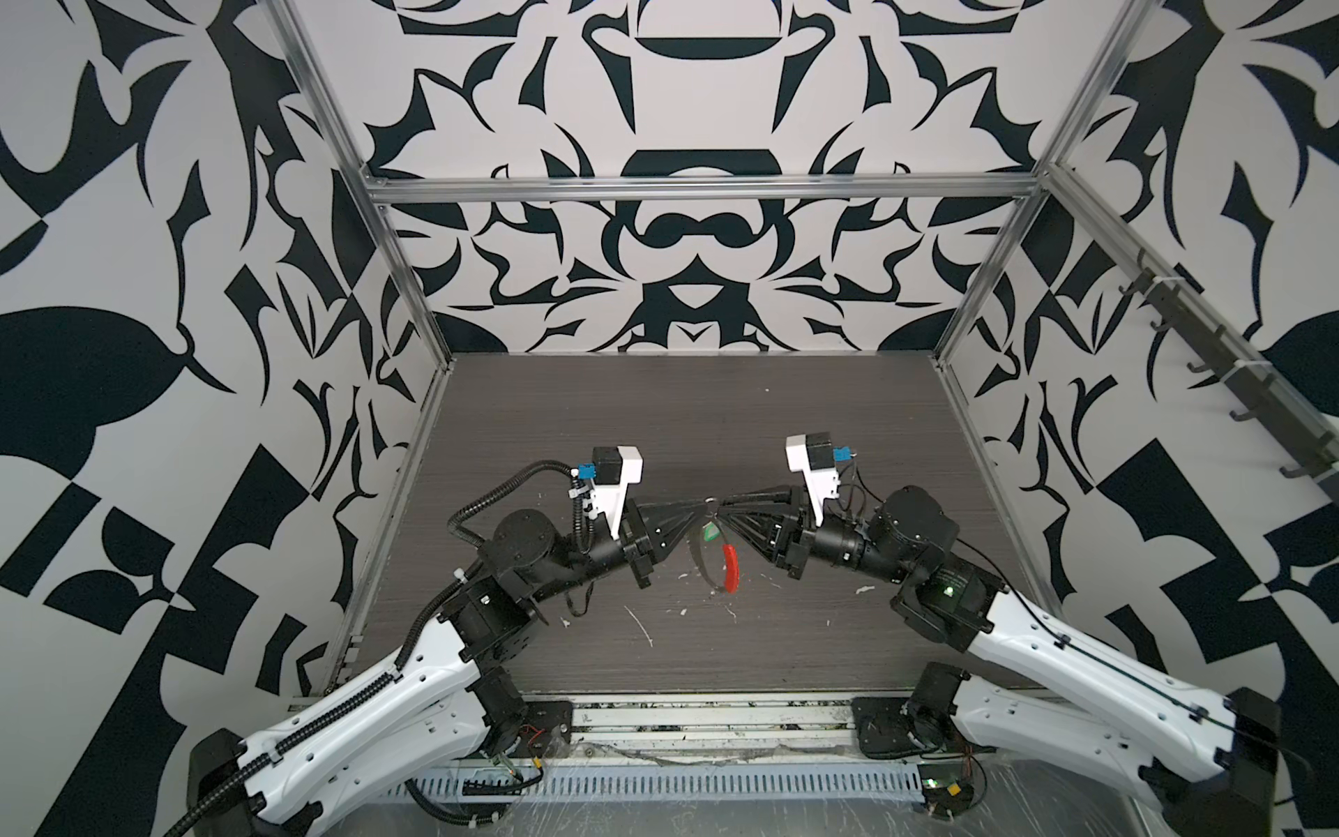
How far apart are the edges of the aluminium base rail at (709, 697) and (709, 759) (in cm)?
7.6
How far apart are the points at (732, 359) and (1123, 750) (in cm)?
90.9
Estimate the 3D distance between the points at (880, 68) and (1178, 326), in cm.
55.2
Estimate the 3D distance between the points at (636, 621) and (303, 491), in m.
0.560
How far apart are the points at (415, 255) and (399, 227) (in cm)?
5.9
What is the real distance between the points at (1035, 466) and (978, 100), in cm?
63.9
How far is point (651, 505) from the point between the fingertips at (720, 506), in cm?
8.0
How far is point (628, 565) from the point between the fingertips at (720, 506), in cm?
12.6
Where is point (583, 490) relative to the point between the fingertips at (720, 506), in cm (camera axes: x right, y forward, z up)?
-14.3, -7.0, 2.8
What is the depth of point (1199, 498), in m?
0.673
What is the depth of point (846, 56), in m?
0.806
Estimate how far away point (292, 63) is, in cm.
78.4
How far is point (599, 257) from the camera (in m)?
1.084
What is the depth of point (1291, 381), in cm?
57.4
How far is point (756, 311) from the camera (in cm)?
119.2
